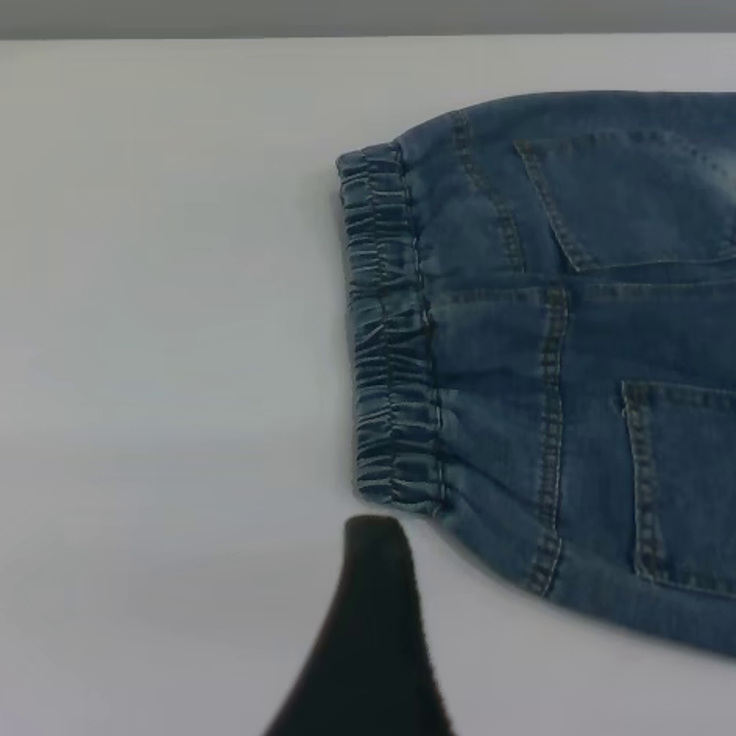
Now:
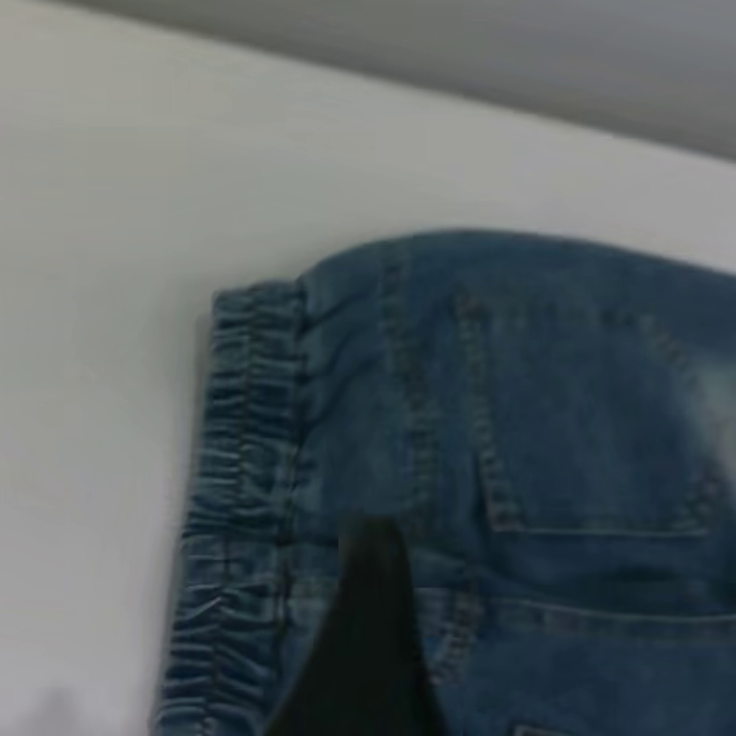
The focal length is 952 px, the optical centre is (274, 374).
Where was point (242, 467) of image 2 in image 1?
[380, 257]
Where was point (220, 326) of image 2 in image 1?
[345, 175]
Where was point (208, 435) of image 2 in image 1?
[352, 245]
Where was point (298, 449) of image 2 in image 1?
[417, 240]
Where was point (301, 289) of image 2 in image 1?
[397, 145]
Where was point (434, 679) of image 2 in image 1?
[546, 351]
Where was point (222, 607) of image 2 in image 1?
[385, 329]
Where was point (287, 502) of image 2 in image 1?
[417, 272]
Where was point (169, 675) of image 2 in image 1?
[359, 378]
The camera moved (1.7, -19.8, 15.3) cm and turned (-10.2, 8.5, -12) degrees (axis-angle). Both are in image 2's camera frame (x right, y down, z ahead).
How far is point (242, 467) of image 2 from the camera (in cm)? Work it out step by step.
Same point in image 1: (380, 257)
Lens distortion: small
Corrected for the turn = (380, 257) rotated by (10.2, -8.5, 12) degrees = (281, 93)
Shift in y = 93 - 467 = -374 px
Pixels from centre = 93 - 374 = -281 px
Depth = (focal length * move down - pixels from centre * move ahead) / shift = (952 * (-19.8) - (-281) * 15.3) / (-374) = (-18849.6 - (-4299.3)) / (-374) = -14550.3 / (-374) = 38.9 cm
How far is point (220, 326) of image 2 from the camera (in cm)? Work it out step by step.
Same point in image 1: (345, 175)
Lens distortion: small
Corrected for the turn = (345, 175) rotated by (10.2, -8.5, 12) degrees = (264, -3)
Shift in y = -3 - 326 = -329 px
Pixels from centre = -3 - 374 = -377 px
Depth = (focal length * move down - pixels from centre * move ahead) / shift = (952 * (-19.8) - (-377) * 15.3) / (-329) = (-18849.6 - (-5768.1)) / (-329) = -13081.5 / (-329) = 39.8 cm
